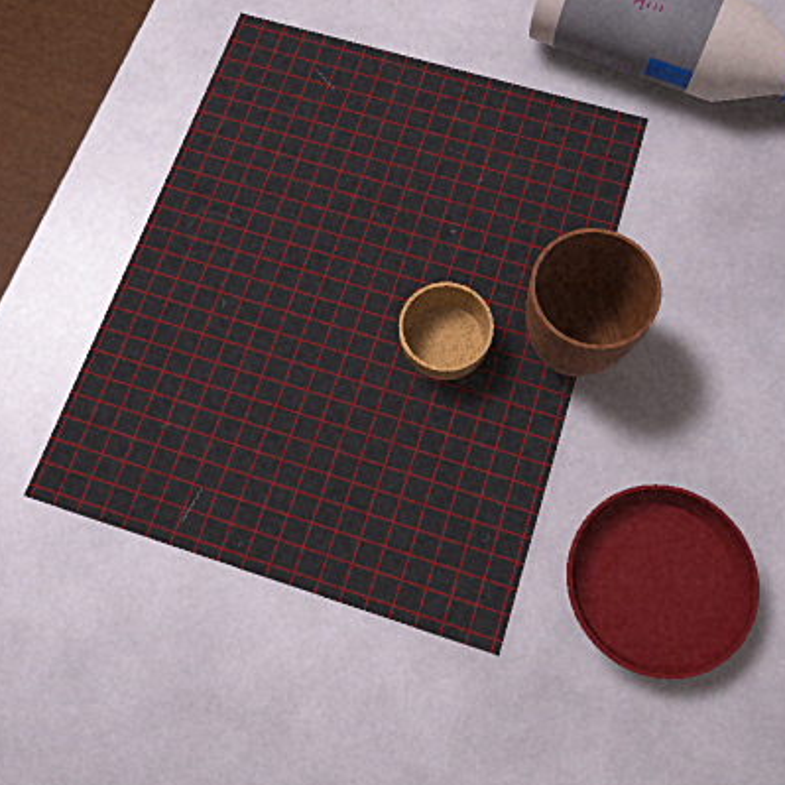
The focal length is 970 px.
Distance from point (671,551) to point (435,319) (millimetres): 170
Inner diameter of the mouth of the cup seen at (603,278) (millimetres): 58
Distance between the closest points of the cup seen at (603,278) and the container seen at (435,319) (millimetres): 17
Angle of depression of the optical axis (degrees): 74
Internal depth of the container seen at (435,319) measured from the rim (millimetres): 23
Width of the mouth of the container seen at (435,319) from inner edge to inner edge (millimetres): 45
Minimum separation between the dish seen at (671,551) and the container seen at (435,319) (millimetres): 93
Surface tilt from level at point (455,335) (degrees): 0
